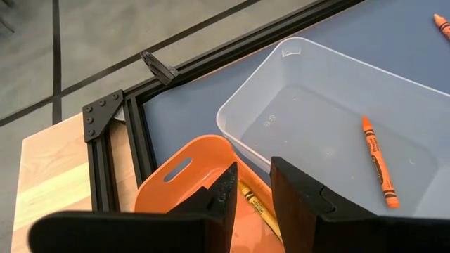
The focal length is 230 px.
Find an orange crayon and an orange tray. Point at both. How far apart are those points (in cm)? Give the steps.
Orange crayon: pixel (388, 189), depth ≈ 20.5 cm
Orange tray: pixel (208, 150), depth ≈ 22.4 cm
Offset in the image plane ≈ 16.8 cm
Depth offset = 22.4 − 20.5 = 1.9 cm
Total distance = √(offset in the image plane² + depth offset²) = √(16.8² + 1.9²) = 16.9 cm
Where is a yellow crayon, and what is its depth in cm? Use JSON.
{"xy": [250, 197], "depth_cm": 22.4}
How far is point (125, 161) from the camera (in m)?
0.28
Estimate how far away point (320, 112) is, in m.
0.26
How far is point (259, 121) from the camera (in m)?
0.27
